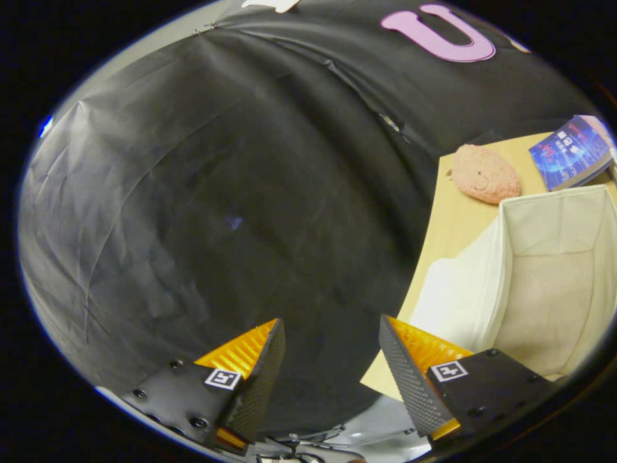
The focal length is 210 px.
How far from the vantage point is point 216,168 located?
1.314ft

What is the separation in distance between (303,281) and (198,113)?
53.3cm

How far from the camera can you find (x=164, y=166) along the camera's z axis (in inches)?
13.71

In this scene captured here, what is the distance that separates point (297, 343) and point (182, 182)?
48.3 centimetres

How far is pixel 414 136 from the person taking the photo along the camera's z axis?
2.116ft

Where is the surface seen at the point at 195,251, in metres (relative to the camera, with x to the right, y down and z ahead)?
(-0.224, 0.041, 0.371)

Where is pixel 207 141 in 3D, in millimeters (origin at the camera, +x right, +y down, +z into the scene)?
(-229, -230, 392)

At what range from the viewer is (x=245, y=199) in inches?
16.75

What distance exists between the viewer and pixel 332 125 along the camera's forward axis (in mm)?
541

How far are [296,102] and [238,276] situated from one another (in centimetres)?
53.7

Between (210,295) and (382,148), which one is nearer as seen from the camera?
(210,295)

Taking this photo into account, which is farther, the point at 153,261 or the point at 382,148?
the point at 382,148

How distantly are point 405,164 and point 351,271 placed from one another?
0.49 meters

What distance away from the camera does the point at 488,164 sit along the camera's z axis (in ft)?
1.00

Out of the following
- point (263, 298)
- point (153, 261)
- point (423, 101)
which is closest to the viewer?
point (153, 261)

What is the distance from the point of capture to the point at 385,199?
64.3 centimetres

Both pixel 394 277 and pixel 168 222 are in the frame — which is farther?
pixel 394 277

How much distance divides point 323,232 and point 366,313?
298 mm

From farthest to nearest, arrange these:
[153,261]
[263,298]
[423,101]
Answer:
[423,101]
[263,298]
[153,261]

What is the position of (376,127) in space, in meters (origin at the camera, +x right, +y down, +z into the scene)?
(0.214, -0.405, 0.598)

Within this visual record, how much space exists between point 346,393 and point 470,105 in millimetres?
1172

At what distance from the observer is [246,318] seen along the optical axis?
39.9 cm

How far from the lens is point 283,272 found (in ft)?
1.47
